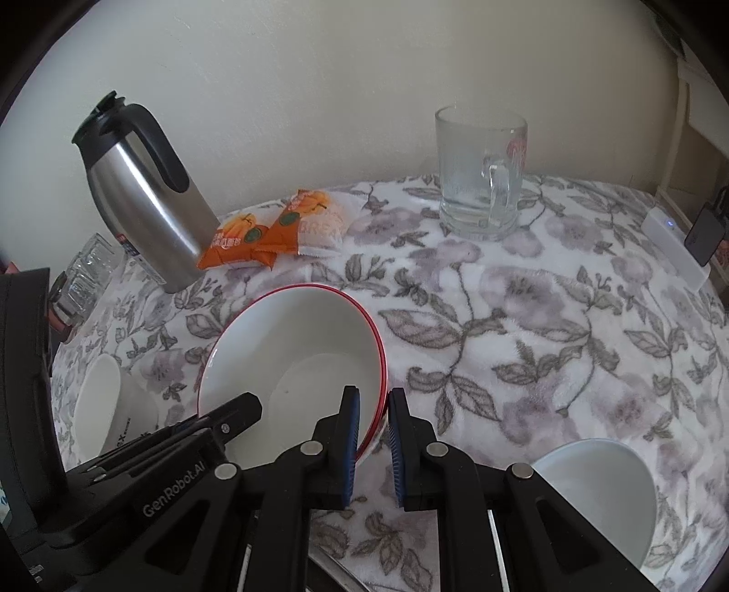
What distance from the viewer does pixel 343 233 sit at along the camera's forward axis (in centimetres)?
26.6

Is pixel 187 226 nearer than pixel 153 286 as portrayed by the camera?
Yes

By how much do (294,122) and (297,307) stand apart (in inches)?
11.54

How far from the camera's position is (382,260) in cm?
24.8

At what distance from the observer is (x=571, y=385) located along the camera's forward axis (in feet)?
0.501

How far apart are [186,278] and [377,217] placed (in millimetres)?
248

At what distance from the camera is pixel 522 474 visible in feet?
0.204

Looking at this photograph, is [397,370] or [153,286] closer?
[397,370]

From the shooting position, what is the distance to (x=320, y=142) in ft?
1.053

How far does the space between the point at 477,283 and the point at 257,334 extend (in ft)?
0.557

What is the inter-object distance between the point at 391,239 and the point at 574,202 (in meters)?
0.239

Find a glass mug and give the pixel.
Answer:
(481,178)

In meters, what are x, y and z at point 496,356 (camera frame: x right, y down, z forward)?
(0.087, 0.025, 0.177)

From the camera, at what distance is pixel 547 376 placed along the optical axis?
160 mm

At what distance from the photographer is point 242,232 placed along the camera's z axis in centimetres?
27.2

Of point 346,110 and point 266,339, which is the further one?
point 346,110

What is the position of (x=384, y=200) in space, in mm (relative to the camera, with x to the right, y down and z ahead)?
(18, -142, 307)

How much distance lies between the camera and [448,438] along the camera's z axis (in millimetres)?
161
